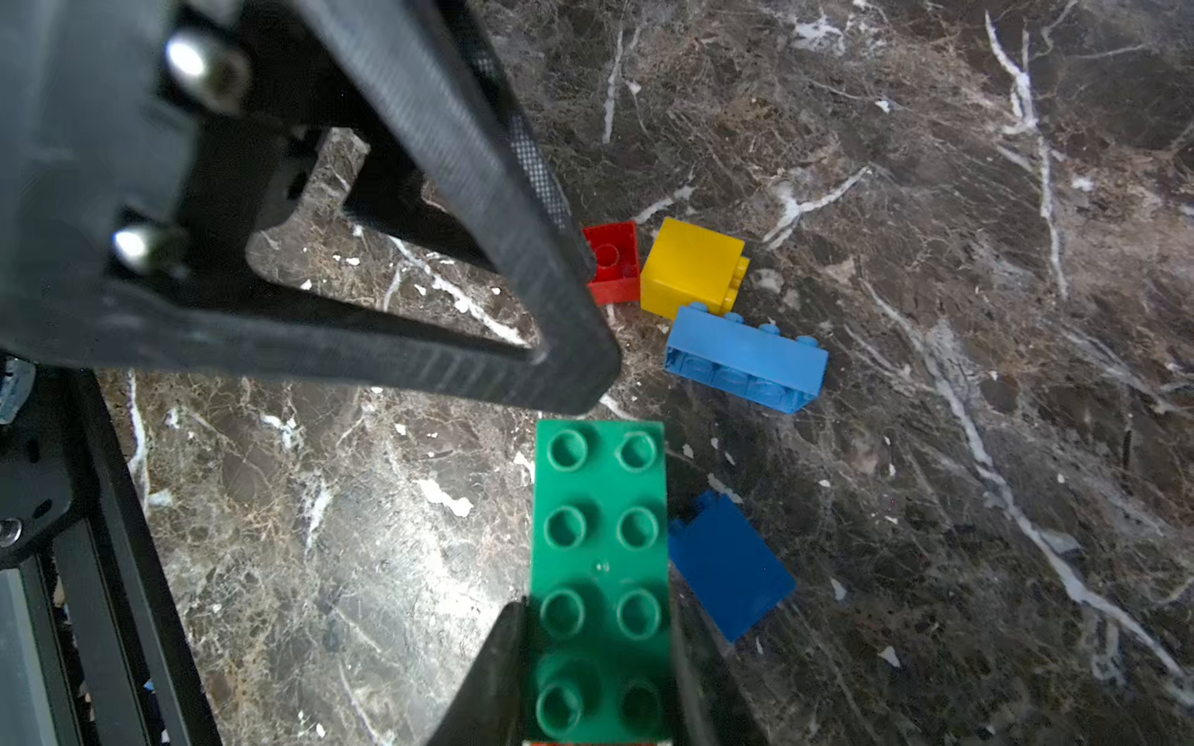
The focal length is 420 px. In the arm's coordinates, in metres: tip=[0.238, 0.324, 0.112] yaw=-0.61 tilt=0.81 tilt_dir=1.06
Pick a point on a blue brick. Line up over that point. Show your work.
Blue brick: pixel (740, 359)
Where the gripper would land: (593, 622)
Offset right in the image ~ 0.055 m
Offset up in the image ~ 0.084 m
Image right, in the arm's axes = (cos(yaw), sin(yaw)) = (cos(-0.61), sin(-0.61)) = (0.820, -0.573)
Image up, in the arm's axes = (-sin(yaw), cos(yaw)) = (0.573, 0.820)
Move = offset right * image right + offset up * image up = 0.055 * (0.820, -0.573) + 0.084 * (0.573, 0.820) = (0.093, 0.037) m
Goal = tip + move = (0.238, 0.324) + (0.093, 0.037) = (0.331, 0.361) m
Distance to move = sqrt(0.093**2 + 0.037**2) = 0.100 m
Lined up before moving (within 0.02 m)? 0.100 >= 0.02, so no
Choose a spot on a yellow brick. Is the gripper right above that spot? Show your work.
Yellow brick: pixel (694, 268)
Where the gripper would land: (593, 622)
Offset right in the image ~ 0.039 m
Offset up in the image ~ 0.125 m
Image right, in the arm's axes = (cos(yaw), sin(yaw)) = (cos(-0.61), sin(-0.61)) = (0.820, -0.573)
Image up, in the arm's axes = (-sin(yaw), cos(yaw)) = (0.573, 0.820)
Move = offset right * image right + offset up * image up = 0.039 * (0.820, -0.573) + 0.125 * (0.573, 0.820) = (0.104, 0.080) m
Goal = tip + move = (0.238, 0.324) + (0.104, 0.080) = (0.342, 0.404) m
Distance to move = sqrt(0.104**2 + 0.080**2) = 0.131 m
Lined up (within 0.02 m)? 0.131 >= 0.02, so no
